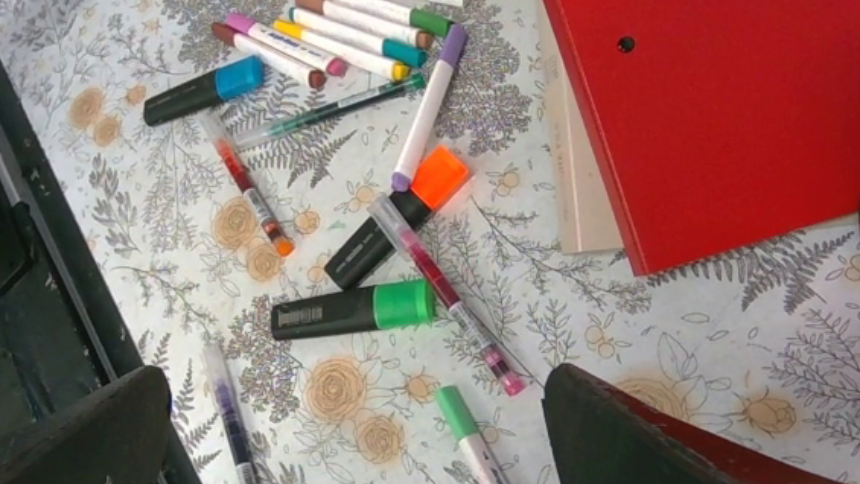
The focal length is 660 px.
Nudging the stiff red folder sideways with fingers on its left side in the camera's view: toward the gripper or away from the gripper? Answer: Away from the gripper
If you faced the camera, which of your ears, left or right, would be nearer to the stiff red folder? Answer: Left
